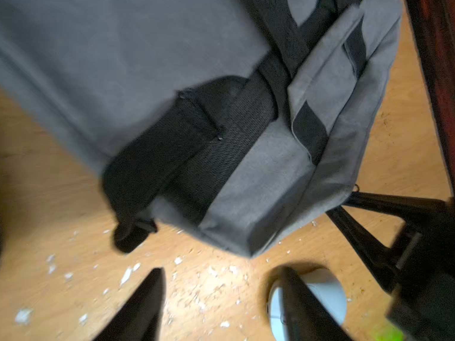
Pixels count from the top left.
<question>Is the pale blue mouse near (328,293) inside 10 centimetres of the manipulator's finger tips?</question>
<answer>Nope</answer>
